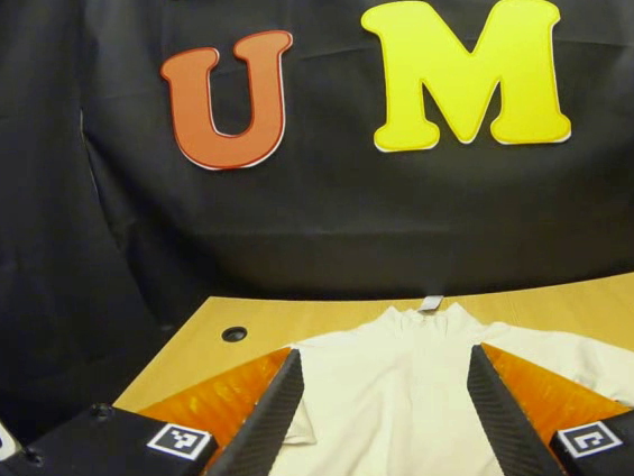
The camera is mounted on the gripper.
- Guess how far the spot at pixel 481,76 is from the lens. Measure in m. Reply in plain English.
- Estimated at 0.474m.
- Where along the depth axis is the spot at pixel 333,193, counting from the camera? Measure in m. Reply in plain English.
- It's about 0.651m away.
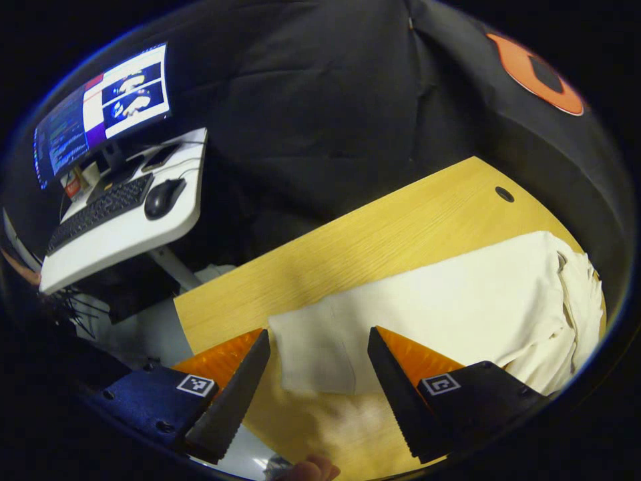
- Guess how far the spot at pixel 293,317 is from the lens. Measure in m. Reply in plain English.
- Estimated at 0.179m.
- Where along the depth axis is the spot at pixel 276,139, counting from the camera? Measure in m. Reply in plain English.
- It's about 0.615m away.
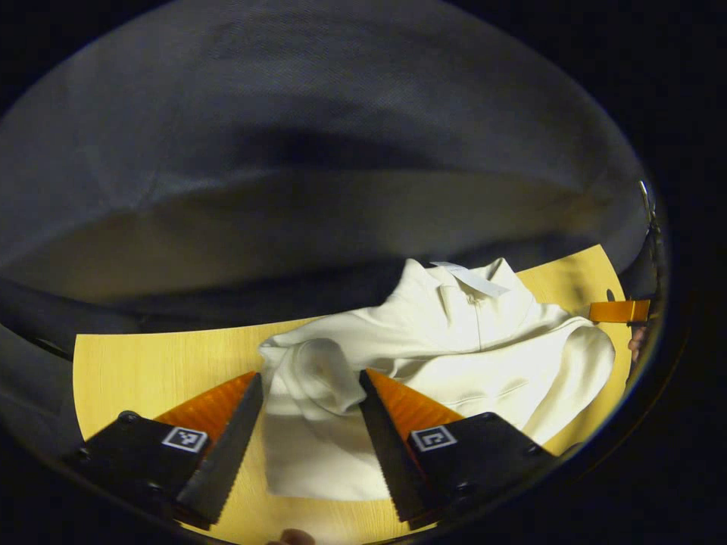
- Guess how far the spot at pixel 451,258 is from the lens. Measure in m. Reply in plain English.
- Estimated at 0.253m.
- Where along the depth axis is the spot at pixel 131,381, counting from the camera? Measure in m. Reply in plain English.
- It's about 0.137m away.
